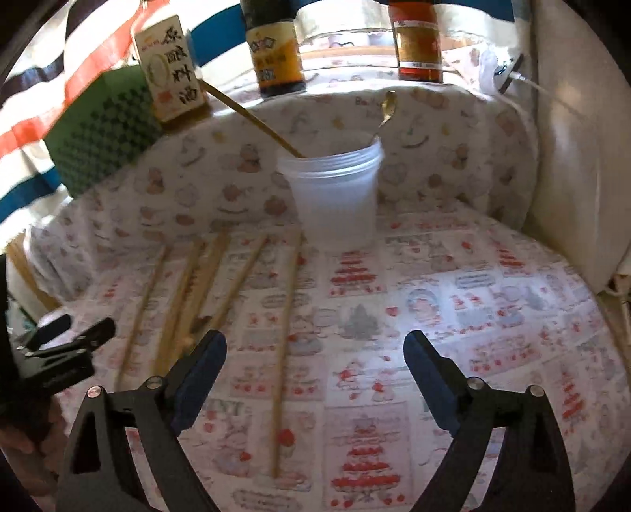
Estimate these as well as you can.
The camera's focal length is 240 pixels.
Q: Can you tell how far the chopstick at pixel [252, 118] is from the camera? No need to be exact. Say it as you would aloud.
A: one hundred ninety-two millimetres
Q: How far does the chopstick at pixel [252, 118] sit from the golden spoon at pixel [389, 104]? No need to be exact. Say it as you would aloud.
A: one hundred twenty-six millimetres
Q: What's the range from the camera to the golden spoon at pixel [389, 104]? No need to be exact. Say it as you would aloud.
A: one hundred seventy-five millimetres
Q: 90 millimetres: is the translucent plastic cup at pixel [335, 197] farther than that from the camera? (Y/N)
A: Y
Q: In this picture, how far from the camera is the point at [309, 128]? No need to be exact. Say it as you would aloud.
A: two hundred thirty-one millimetres
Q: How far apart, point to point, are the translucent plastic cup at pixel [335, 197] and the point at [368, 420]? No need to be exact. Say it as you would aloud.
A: one hundred sixty-nine millimetres
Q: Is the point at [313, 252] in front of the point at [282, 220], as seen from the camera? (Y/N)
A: Y
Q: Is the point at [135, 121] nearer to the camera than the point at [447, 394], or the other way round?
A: the point at [447, 394]
